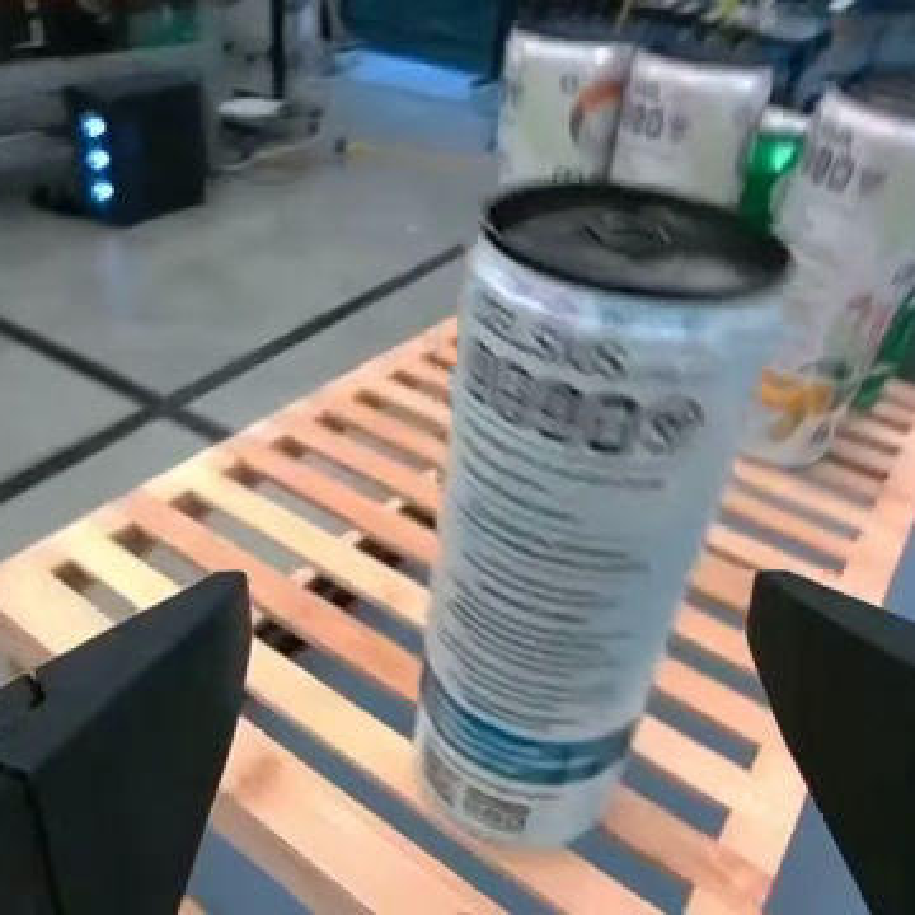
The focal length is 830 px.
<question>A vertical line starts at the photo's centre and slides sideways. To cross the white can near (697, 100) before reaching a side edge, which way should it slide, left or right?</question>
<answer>right</answer>
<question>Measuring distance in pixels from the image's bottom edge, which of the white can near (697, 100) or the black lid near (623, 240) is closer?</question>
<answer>the black lid</answer>
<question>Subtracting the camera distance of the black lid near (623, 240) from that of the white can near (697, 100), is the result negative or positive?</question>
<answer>positive</answer>
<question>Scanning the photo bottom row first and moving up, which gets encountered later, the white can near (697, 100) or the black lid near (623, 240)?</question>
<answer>the white can</answer>
